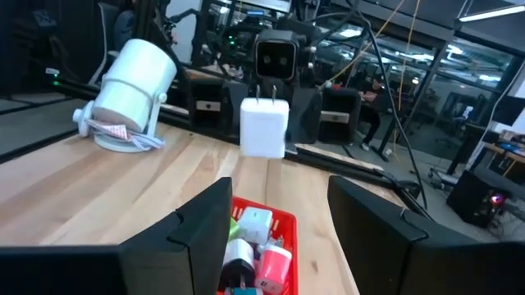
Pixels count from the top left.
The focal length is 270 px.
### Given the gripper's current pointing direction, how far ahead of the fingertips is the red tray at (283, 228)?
189 mm.

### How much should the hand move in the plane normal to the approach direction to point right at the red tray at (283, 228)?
Right by 17 mm, then down by 166 mm.

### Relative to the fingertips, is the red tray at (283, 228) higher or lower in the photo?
Lower.

